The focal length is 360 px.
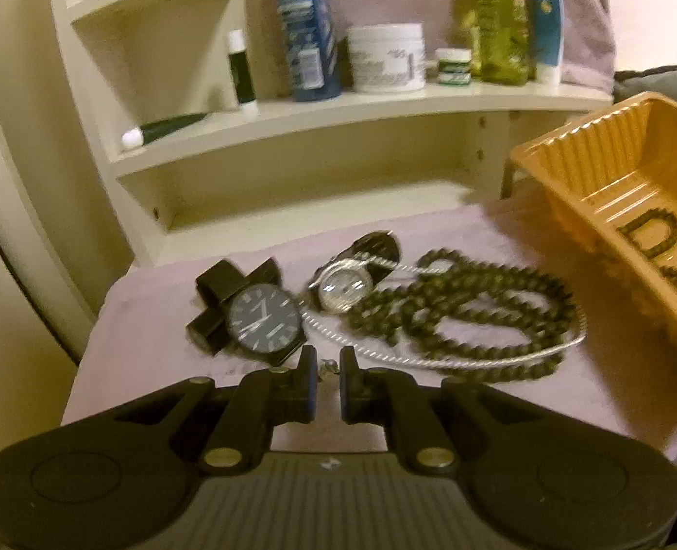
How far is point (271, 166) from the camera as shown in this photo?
0.349 meters

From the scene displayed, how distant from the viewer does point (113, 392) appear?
17.5 cm

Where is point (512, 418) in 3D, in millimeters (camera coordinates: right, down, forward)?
(41, 34, 73)

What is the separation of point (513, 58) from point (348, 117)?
0.173m

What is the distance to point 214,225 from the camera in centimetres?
32.9

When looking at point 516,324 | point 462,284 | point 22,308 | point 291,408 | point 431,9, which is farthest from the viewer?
point 22,308

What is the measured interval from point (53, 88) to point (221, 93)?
0.614ft

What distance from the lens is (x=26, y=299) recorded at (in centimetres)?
31.5

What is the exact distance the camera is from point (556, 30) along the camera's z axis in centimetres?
25.0

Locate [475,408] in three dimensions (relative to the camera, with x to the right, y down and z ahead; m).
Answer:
(0.032, 0.031, 0.076)

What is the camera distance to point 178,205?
0.354 m

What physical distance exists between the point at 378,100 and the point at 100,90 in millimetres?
217

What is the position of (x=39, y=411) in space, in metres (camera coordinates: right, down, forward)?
(-0.358, 0.169, 0.302)

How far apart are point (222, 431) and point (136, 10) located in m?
0.324

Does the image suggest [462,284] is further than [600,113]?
No

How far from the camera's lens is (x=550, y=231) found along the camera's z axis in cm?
25.3

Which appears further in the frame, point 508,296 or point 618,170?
point 618,170

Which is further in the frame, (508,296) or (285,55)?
(285,55)

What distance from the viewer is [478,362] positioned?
0.552ft

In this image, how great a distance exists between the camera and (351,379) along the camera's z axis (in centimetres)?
10.5

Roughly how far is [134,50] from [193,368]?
284 millimetres

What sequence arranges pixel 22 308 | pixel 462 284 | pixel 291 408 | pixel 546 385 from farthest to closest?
pixel 22 308 → pixel 462 284 → pixel 546 385 → pixel 291 408

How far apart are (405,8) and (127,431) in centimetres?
35.2
